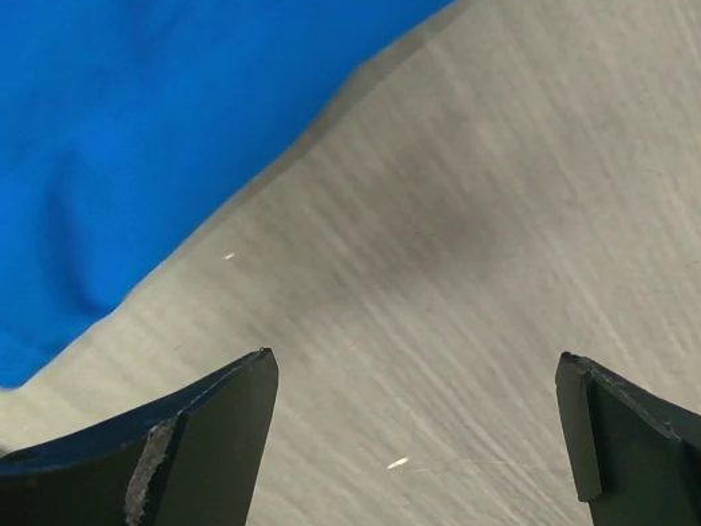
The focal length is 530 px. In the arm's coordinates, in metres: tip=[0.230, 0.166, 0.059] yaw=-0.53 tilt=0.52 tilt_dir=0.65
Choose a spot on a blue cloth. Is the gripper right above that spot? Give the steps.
Blue cloth: pixel (150, 95)
Where the gripper would land: (392, 304)
Error right in the image ≈ -0.067 m
Error up in the image ≈ 0.070 m
Image right, in the arm's axes = (cos(yaw), sin(yaw)) = (cos(-0.53), sin(-0.53)) = (0.863, -0.506)
Image up, in the arm's axes = (-sin(yaw), cos(yaw)) = (0.506, 0.863)
Move = error right × image right + error up × image up = -0.067 × (0.863, -0.506) + 0.070 × (0.506, 0.863) = (-0.022, 0.094) m
Target = tip + move = (0.230, 0.166) + (-0.022, 0.094) = (0.208, 0.260) m
Length of the move = √((-0.022)² + 0.094²) = 0.097 m
Lined up (within 0.02 m)? 0.097 ≥ 0.02, so no
